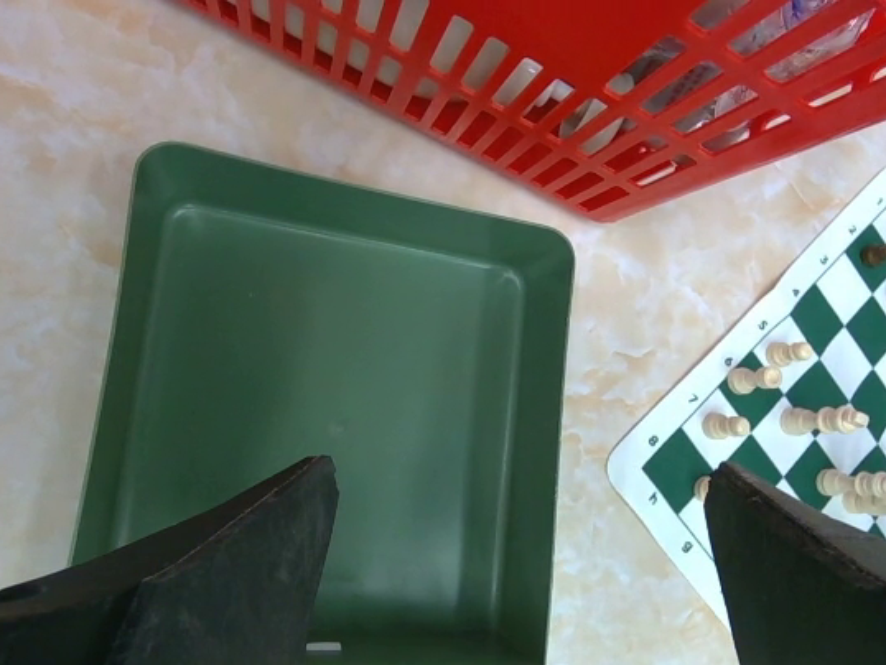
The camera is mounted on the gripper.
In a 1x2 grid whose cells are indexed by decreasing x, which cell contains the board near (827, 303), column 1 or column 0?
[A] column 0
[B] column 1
A
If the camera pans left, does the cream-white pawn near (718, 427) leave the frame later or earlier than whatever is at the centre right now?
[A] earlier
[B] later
A
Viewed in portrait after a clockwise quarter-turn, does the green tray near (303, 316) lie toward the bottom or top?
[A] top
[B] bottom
A
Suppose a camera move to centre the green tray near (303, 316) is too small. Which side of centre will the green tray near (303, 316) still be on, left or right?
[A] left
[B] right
A
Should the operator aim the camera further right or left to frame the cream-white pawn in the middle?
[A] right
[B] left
A
